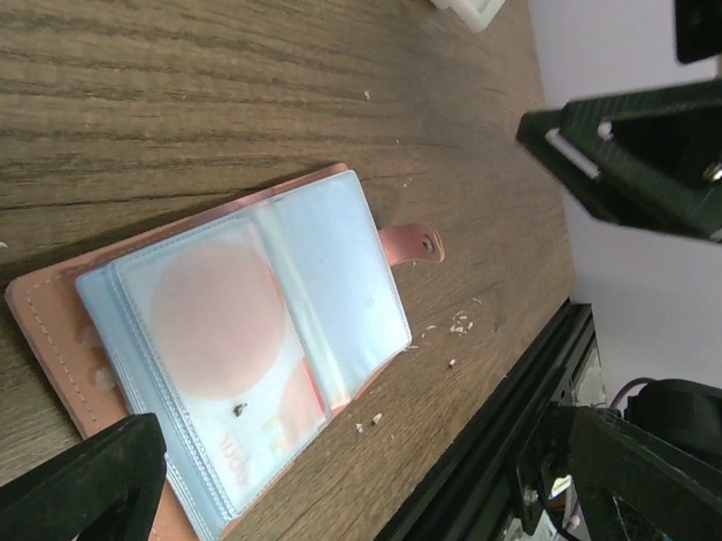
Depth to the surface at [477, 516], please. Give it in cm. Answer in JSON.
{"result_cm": 31.2}
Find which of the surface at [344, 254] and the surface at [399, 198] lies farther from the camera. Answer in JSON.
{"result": "surface at [399, 198]"}
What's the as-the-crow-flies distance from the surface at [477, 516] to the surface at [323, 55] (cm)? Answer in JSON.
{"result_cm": 31.2}
